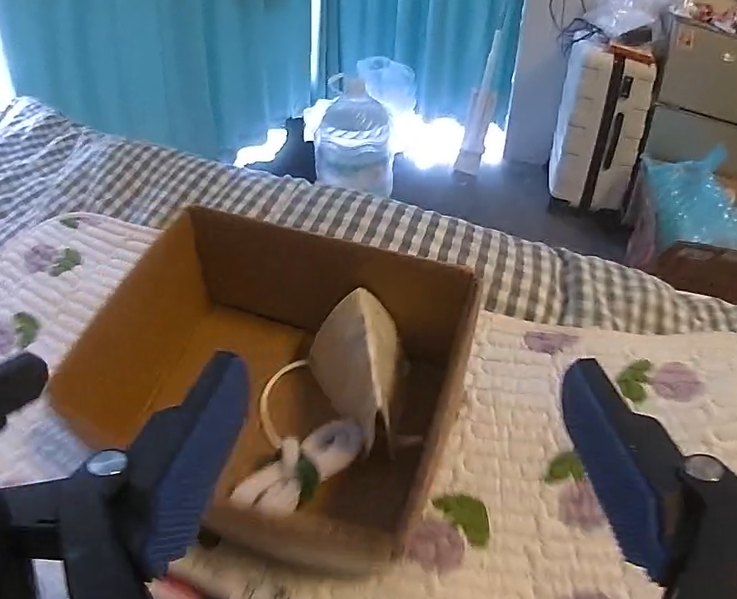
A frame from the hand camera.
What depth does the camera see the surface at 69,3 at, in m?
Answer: Depth: 0.948 m.
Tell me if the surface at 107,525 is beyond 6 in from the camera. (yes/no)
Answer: no
